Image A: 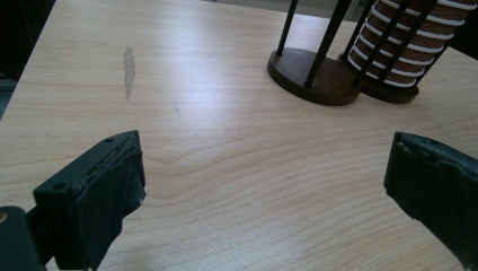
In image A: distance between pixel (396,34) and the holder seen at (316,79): 9 cm
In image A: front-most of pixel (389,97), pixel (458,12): Pixel (458,12)
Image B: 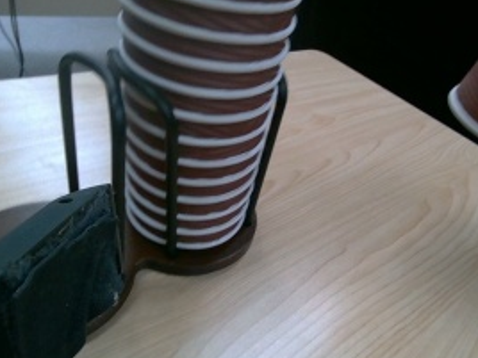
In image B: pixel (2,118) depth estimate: 37 cm
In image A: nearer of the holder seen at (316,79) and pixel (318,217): Pixel (318,217)
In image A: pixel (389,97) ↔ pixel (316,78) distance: 10 cm
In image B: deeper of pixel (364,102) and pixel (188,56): Pixel (364,102)
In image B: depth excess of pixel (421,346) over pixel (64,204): 17 cm
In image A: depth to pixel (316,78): 26 cm
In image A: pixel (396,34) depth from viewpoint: 25 cm
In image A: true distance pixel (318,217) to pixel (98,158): 12 cm
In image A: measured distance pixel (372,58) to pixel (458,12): 8 cm
